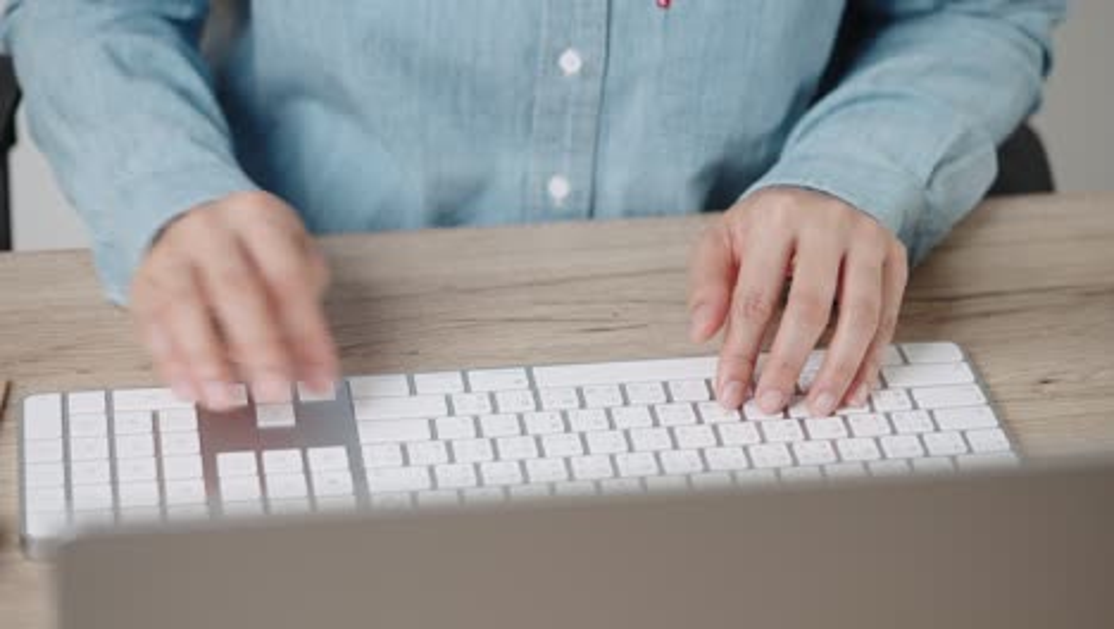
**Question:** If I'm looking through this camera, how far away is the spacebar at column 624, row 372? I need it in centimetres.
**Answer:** 136.7 centimetres

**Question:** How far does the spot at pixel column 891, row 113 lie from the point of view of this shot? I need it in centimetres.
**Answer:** 153.3 centimetres

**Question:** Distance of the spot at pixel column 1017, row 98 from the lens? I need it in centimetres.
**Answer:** 159.5 centimetres

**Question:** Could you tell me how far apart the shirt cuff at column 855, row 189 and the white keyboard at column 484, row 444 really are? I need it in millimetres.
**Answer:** 259 millimetres

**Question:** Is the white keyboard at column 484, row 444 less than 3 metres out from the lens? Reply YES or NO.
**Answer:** YES

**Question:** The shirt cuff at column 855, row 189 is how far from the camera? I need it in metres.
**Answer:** 1.459 metres

